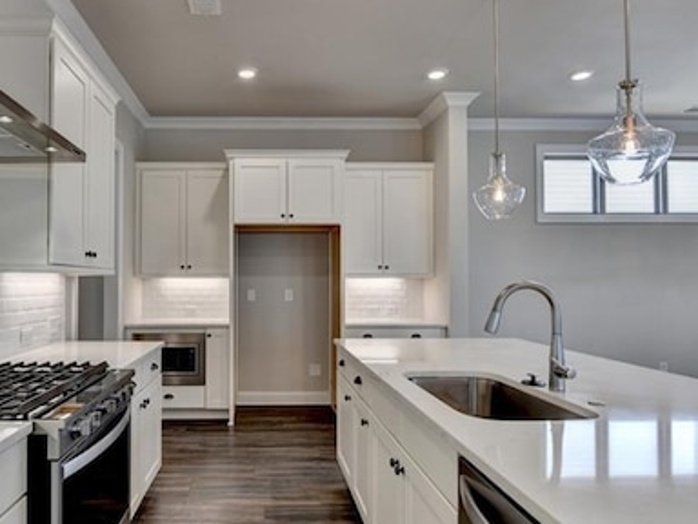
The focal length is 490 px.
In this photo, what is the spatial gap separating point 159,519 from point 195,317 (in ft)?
8.13

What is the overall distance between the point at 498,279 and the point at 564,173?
1.34 metres

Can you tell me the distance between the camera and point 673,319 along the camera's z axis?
18.5ft

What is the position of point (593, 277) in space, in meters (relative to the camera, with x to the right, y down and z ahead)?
(2.53, 0.18, 5.53)

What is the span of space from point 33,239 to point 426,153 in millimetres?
3936

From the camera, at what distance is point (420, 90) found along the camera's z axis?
4.49 m

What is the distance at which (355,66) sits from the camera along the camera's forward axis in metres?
3.91

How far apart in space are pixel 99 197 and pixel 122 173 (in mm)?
1660

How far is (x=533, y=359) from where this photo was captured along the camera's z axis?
2.51m

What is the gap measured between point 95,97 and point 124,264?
6.54ft

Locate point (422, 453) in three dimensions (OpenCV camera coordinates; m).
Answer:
(0.22, 0.59, 1.52)

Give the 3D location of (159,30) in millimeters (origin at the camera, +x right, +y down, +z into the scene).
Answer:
(-1265, -1523, 3156)

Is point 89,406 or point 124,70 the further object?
point 124,70

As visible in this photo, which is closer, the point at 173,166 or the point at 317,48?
the point at 317,48

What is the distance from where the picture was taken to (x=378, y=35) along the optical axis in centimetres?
345

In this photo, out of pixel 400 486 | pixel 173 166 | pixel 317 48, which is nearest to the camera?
pixel 400 486

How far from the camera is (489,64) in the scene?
160 inches

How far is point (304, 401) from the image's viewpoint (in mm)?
5094

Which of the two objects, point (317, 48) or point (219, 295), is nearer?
point (317, 48)

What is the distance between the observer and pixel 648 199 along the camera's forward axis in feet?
18.7

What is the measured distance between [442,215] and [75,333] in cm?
331

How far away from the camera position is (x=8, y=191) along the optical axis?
2.04m

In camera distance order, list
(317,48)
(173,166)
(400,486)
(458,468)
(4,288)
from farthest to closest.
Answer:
1. (173,166)
2. (317,48)
3. (4,288)
4. (400,486)
5. (458,468)
